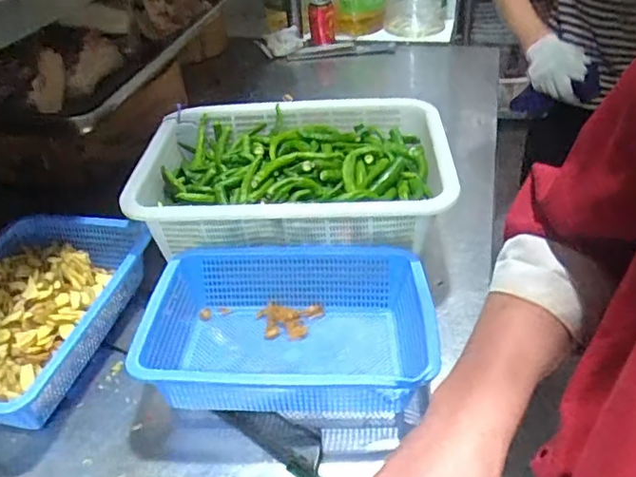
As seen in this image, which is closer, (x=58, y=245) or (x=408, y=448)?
(x=408, y=448)

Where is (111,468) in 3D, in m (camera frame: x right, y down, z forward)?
(-0.213, 0.238, 0.577)

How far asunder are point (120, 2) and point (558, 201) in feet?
2.734

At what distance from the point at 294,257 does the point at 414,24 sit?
1.035m

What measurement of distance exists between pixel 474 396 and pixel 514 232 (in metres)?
0.136

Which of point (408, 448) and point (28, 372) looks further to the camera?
point (28, 372)

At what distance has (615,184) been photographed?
325 millimetres

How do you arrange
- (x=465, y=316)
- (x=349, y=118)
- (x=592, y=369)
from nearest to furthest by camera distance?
(x=592, y=369)
(x=465, y=316)
(x=349, y=118)

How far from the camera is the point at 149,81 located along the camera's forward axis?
982 millimetres

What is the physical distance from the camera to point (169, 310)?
0.710m

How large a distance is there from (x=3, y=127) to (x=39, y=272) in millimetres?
324

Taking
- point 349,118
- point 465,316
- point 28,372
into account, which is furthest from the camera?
point 349,118

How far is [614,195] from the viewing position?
326 mm

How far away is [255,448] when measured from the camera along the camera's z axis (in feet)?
1.931

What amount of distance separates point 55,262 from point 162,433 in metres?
0.295

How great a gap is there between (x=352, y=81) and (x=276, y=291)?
0.894 meters

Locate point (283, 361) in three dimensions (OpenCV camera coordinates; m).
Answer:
(-0.040, 0.143, 0.659)

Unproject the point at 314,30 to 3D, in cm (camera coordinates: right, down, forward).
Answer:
(-1.1, -55.0, 150.0)

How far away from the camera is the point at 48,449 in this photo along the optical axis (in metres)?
0.598

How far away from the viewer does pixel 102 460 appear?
1.920ft

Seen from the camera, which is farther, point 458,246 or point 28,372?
point 458,246

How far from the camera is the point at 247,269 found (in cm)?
73.0

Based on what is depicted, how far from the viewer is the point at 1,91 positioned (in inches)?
33.50
